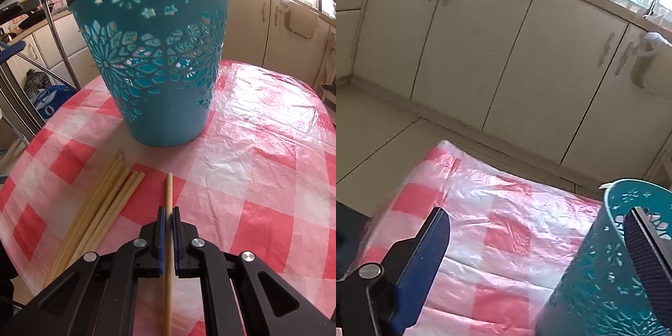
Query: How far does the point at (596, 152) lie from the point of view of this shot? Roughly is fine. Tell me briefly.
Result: About 1.21 meters from the camera.
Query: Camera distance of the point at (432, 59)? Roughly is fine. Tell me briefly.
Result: Around 1.18 meters.
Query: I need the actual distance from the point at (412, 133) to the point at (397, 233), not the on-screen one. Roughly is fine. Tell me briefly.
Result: Best guess: 1.01 meters.
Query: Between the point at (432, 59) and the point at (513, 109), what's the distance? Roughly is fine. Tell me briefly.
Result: 0.41 meters
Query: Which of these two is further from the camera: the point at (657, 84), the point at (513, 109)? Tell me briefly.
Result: Farther: the point at (513, 109)
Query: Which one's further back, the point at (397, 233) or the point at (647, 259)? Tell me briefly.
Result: The point at (397, 233), by depth.
